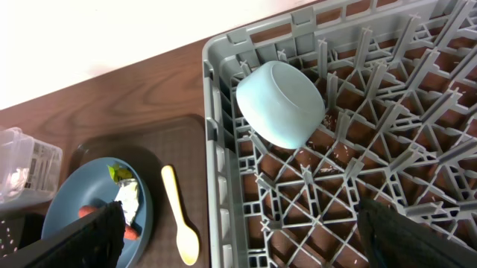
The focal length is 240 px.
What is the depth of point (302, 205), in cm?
32.3
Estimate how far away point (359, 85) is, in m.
0.355
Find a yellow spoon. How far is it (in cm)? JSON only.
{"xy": [188, 239], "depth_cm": 35.4}
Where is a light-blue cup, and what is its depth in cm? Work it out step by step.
Pixel: (279, 97)
Edge pixels: (251, 74), (312, 134)
Size in pixels = √((312 − 251)² + (134 − 74)²) = 86 px
Physical size ≈ 10.3 cm
Distance = focal length × physical size / size in pixels = 240 × 10.3 / 86 = 28.7 cm
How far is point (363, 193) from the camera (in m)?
0.306
